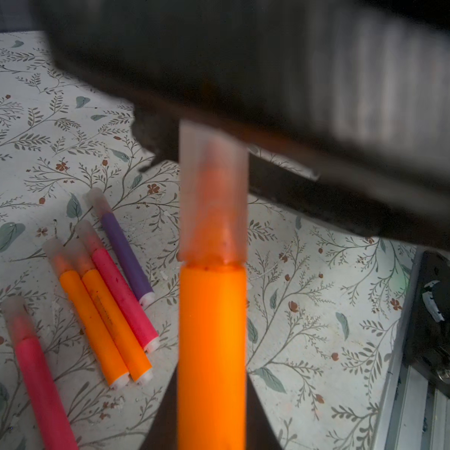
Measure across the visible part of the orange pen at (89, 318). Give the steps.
Physical size: about 13.3 cm
Endpoints: (51, 239), (122, 386)
Size in the image = sqrt((122 - 51)^2 + (386 - 239)^2) = 163 px
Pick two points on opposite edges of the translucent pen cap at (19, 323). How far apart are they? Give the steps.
Physical size: about 3.4 cm
Endpoints: (11, 296), (24, 339)
Size in the image = sqrt((24 - 11)^2 + (339 - 296)^2) = 45 px
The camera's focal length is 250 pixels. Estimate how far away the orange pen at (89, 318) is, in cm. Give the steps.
Distance from the camera = focal length * physical size / size in the image = 250 * 13.3 / 163 = 20.4 cm
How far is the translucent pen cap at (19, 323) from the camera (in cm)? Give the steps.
Distance from the camera = focal length * physical size / size in the image = 250 * 3.4 / 45 = 18.9 cm
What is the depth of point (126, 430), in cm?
17.9
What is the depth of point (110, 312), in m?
0.206
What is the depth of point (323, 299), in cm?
28.6
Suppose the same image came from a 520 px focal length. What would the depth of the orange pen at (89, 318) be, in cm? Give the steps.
Distance from the camera = focal length * physical size / size in the image = 520 * 13.3 / 163 = 42.4 cm
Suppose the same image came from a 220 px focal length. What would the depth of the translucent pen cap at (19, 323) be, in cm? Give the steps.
Distance from the camera = focal length * physical size / size in the image = 220 * 3.4 / 45 = 16.6 cm
